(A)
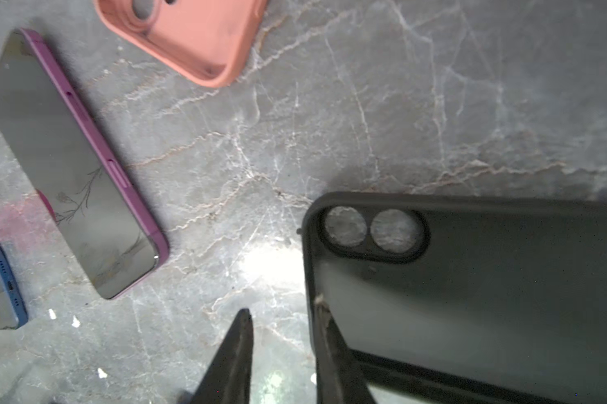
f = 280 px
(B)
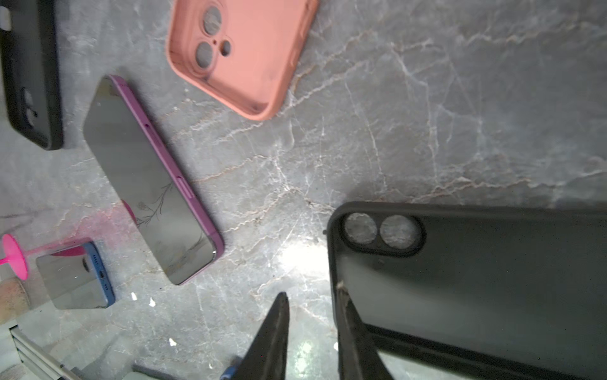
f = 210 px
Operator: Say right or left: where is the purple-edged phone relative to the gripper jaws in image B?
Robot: left
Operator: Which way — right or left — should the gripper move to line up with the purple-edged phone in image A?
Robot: left
